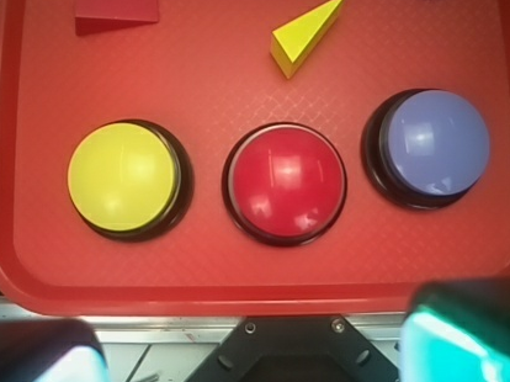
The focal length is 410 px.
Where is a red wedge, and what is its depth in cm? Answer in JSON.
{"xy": [117, 6], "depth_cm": 29.7}
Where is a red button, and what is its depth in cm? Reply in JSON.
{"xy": [286, 182], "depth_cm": 26.1}
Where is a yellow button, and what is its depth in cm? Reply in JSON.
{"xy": [125, 175], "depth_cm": 25.9}
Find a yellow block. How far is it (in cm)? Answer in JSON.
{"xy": [306, 35], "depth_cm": 27.1}
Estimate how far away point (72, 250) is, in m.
0.29
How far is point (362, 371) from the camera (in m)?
0.26
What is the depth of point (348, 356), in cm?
26.0
